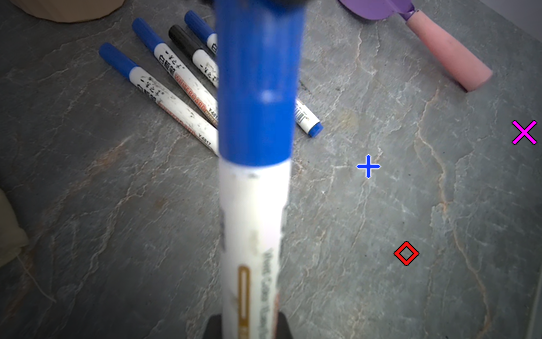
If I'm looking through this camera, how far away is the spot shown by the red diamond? 22.2 cm
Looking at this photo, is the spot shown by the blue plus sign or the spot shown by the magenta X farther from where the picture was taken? the spot shown by the magenta X
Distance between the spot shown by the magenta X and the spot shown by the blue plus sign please 20.5 cm
